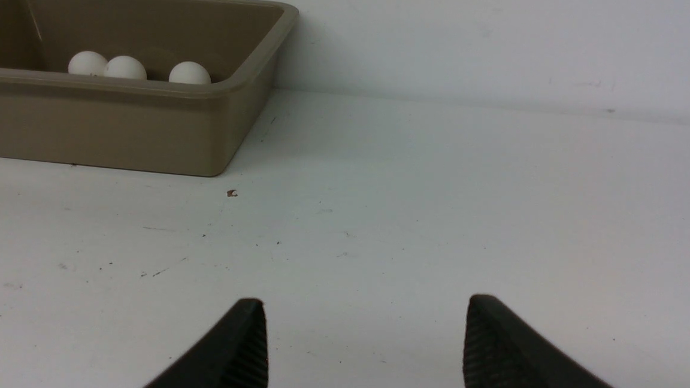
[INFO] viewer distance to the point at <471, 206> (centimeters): 42.2
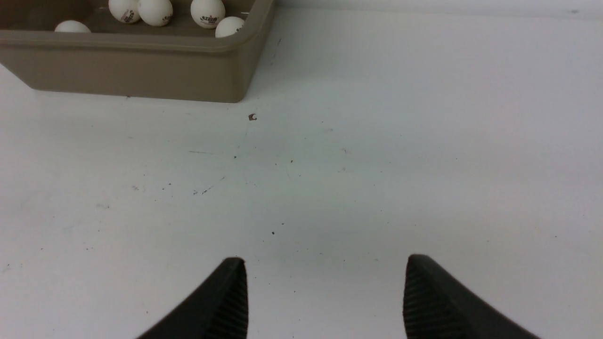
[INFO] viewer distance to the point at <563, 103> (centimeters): 41.0
